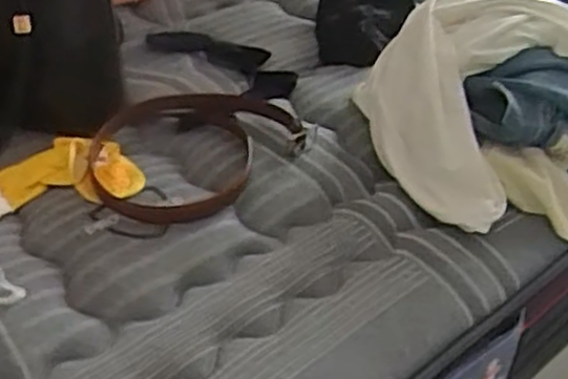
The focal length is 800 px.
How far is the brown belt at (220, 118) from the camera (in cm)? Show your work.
Edge pixels: (88, 164), (312, 140)
Physical span ≈ 31.1 cm
Span in the image = √((312 − 88)² + (164 − 140)²) = 225 px
Depth = focal length × physical span ÷ span in the image = 800 × 31.1 ÷ 225 = 110.6 cm
